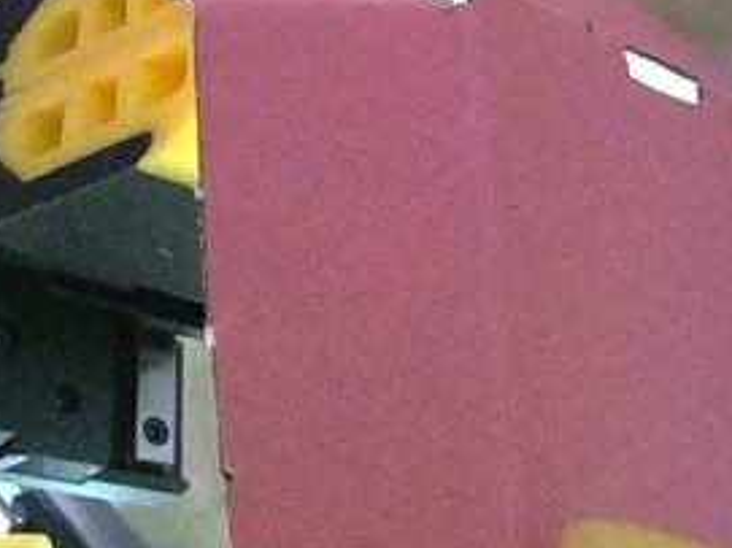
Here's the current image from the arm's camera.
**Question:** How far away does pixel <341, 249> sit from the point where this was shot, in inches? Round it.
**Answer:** 4 in

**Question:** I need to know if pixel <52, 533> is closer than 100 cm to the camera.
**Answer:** yes

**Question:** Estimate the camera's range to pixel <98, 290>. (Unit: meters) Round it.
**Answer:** 0.19 m

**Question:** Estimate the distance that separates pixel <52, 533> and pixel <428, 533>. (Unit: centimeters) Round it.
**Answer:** 47 cm

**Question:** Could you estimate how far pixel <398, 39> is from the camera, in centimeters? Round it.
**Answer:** 10 cm

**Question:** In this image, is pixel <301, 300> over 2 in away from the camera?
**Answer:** yes

